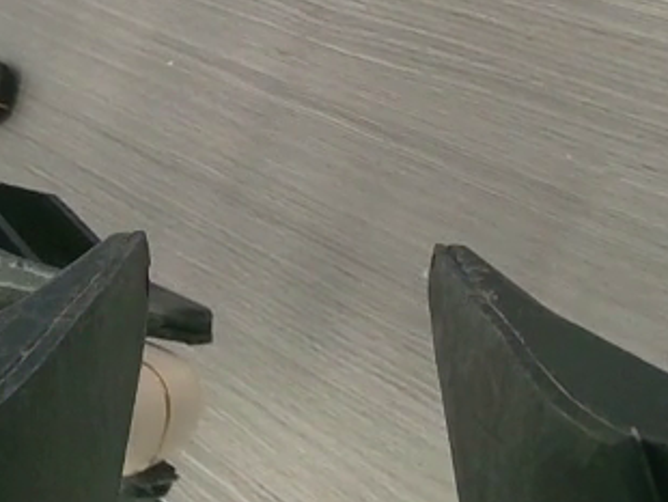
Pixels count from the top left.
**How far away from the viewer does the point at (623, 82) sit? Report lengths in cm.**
The point at (623, 82) sits about 37 cm away.

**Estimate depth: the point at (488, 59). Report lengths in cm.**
Roughly 40 cm.

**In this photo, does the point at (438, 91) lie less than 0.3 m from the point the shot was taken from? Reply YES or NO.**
NO

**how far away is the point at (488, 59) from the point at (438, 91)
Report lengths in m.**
About 0.03 m.

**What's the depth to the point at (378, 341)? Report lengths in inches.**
Somewhere near 16 in.

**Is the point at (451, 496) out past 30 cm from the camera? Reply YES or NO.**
YES

